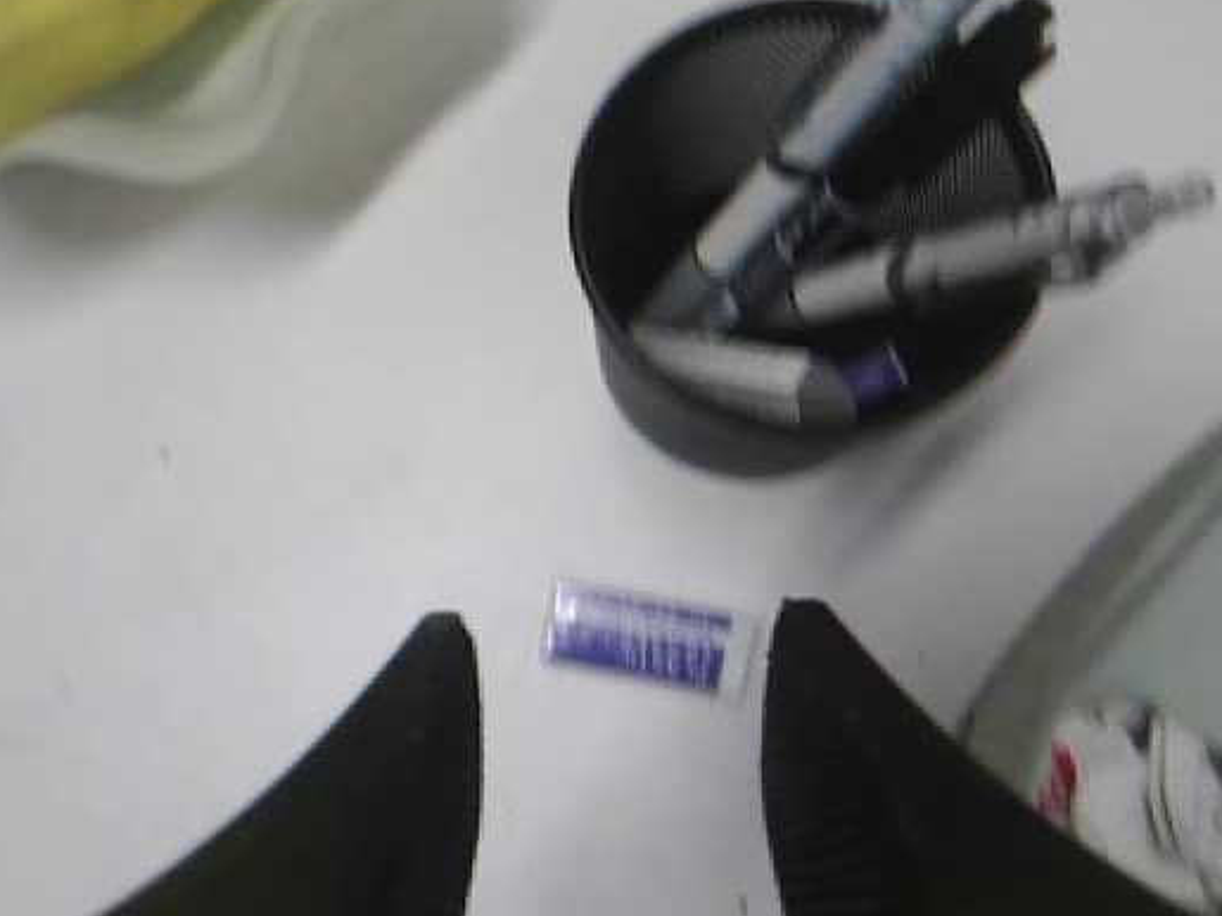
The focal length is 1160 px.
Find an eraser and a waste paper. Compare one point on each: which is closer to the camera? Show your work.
Eraser: at (648, 634), depth ≈ 27.9 cm
Waste paper: at (1170, 819), depth ≈ 24.6 cm
Depths: 24.6 < 27.9
Answer: waste paper
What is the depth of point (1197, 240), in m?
0.30
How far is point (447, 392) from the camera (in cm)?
28.6
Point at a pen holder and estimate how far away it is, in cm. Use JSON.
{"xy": [815, 238], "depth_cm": 21.9}
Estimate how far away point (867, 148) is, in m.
0.21
